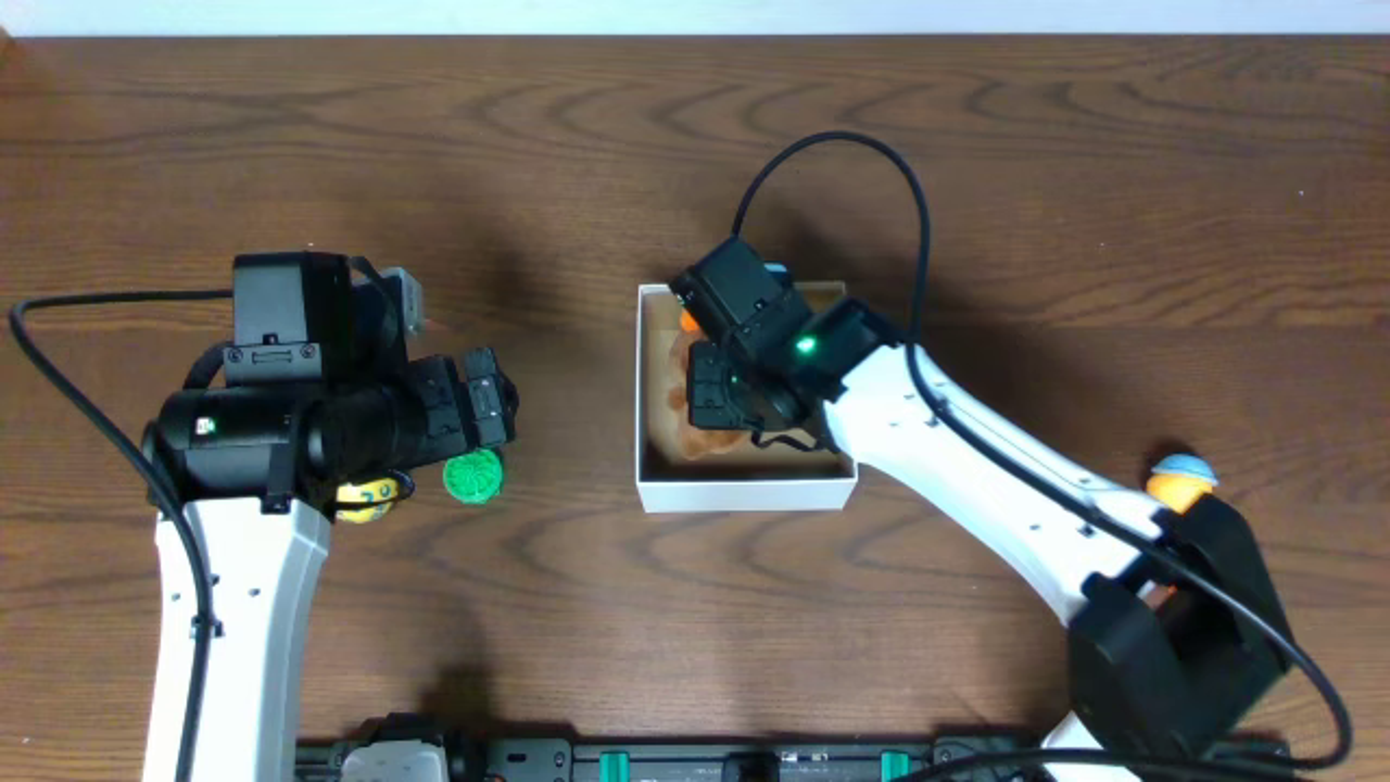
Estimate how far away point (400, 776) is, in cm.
63.3
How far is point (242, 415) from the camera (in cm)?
45.9
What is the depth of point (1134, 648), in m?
0.42
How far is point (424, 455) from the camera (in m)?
0.63
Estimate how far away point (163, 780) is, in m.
0.40
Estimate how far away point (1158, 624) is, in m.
0.43
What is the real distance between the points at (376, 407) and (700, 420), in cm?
24.7
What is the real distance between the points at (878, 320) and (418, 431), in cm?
29.1
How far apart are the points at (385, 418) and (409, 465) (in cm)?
5.8
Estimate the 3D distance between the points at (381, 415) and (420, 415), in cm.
4.5
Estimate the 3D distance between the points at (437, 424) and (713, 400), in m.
0.21
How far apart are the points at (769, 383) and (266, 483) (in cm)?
27.6
